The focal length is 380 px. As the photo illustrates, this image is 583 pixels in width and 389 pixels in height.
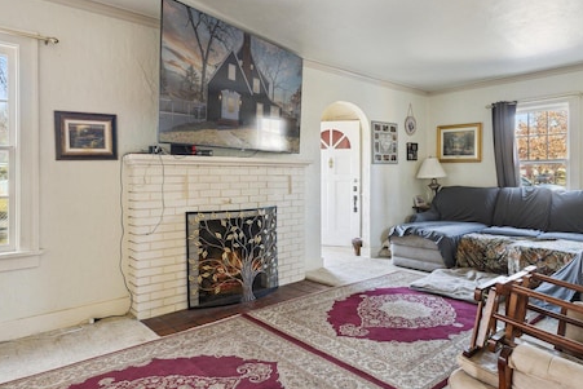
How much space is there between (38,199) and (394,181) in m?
4.38

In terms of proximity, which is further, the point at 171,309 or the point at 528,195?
the point at 528,195

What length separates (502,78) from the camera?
509cm

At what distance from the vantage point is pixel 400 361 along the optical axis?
238cm

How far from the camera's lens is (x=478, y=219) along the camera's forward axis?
5.05 meters

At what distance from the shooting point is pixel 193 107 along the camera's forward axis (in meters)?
3.09

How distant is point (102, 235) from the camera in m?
3.07

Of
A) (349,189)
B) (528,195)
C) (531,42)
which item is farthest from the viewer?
(349,189)

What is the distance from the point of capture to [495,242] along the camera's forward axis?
412 centimetres

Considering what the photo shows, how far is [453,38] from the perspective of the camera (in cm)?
363

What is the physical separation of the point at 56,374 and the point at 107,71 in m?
2.17

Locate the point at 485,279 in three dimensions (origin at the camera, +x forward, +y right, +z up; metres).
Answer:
(3.91, 2.01, -0.88)

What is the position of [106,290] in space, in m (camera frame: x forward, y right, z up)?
(3.11, -1.49, -0.77)

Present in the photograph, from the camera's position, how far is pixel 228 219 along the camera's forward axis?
3.50 metres

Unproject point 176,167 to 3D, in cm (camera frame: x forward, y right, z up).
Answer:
(322, -98, 23)

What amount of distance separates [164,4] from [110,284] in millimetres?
2221

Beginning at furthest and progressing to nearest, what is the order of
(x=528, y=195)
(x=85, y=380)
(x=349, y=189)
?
(x=349, y=189), (x=528, y=195), (x=85, y=380)

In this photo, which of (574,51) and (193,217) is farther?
(574,51)

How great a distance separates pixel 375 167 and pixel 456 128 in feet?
4.98

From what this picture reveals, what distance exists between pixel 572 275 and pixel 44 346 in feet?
13.5

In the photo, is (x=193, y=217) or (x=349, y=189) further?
(x=349, y=189)

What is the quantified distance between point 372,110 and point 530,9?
7.95 ft

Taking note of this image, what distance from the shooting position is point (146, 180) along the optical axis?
3.06 metres
